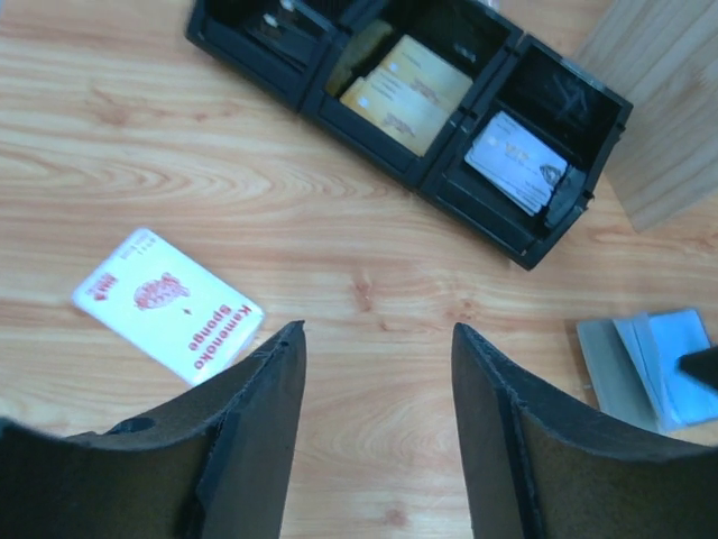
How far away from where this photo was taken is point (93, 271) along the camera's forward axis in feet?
1.194

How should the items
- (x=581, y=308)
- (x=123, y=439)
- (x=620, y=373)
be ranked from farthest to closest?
(x=581, y=308)
(x=620, y=373)
(x=123, y=439)

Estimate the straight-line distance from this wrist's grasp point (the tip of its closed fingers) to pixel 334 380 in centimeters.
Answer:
23.0

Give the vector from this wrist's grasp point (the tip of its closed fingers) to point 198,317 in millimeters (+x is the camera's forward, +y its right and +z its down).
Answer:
(190, -116, 14)

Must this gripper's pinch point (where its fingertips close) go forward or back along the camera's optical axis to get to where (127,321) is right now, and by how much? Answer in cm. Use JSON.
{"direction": "forward", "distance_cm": 18.0}

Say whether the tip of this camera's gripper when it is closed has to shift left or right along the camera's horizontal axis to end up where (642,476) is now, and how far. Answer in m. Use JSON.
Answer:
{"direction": "right", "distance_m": 0.020}

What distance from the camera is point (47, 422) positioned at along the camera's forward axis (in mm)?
325

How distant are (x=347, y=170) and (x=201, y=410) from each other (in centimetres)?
37.3

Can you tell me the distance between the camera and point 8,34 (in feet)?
1.379

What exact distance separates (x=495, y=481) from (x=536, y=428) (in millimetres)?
24

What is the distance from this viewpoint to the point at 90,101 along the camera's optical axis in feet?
1.353

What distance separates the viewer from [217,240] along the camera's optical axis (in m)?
0.391

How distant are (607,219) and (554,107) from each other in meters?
0.124

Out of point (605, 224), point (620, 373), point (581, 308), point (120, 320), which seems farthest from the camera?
point (605, 224)

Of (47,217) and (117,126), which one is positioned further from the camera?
(117,126)

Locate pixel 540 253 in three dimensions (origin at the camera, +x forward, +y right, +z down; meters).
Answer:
(0.396, 0.151, -0.014)

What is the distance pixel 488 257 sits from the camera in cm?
43.2

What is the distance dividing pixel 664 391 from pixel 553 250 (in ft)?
0.507

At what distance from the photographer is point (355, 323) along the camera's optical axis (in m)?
0.387

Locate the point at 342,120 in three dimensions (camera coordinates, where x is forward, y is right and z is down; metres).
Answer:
(0.413, -0.013, -0.126)

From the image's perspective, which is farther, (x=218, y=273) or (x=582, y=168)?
(x=582, y=168)

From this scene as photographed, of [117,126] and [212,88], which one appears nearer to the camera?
[117,126]

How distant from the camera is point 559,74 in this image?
0.441 m

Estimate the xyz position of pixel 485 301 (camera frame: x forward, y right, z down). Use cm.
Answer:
(41.6, 11.0, 2.8)

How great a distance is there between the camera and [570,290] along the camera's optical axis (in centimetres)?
43.6

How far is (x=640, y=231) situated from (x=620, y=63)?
164mm

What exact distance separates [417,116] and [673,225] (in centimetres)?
29.2
